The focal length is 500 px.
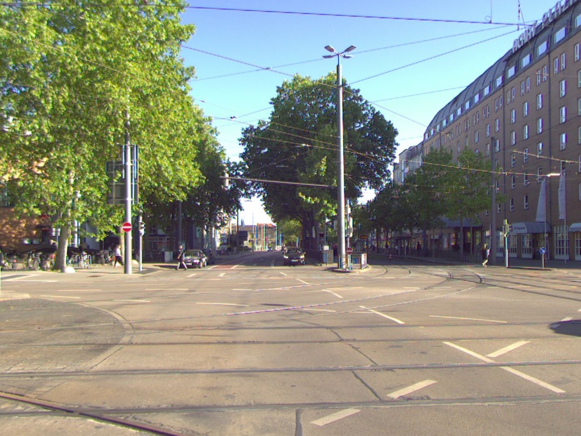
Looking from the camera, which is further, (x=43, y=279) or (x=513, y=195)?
(x=513, y=195)

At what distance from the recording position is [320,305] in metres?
9.99

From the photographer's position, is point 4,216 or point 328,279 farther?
point 4,216

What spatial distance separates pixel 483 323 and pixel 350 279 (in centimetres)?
732

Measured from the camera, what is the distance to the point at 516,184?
64.7 meters

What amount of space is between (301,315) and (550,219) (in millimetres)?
55970

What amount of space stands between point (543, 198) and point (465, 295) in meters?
52.6

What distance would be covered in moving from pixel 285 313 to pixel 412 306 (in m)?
2.76

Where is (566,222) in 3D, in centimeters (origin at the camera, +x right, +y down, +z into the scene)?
(2894, 52, 5345)

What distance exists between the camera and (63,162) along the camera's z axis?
31.8 metres

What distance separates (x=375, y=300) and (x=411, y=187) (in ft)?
154

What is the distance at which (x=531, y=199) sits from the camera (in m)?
60.9

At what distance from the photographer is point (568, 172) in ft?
175

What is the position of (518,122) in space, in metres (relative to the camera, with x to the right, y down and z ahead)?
(28.60, -11.44, 64.35)

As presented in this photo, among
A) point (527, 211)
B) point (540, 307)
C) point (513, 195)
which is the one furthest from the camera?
point (513, 195)

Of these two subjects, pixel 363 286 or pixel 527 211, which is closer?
pixel 363 286

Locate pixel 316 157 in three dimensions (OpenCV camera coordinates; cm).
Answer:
(221, -505, 4425)

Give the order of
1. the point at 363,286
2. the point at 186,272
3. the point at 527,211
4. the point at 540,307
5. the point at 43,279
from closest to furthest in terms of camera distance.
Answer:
the point at 540,307
the point at 363,286
the point at 43,279
the point at 186,272
the point at 527,211

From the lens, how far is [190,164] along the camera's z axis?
42279mm

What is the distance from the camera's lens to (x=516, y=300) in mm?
11102

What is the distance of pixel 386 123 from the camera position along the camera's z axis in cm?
5981

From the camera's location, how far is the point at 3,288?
42.0 ft

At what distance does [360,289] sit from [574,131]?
48.8 m
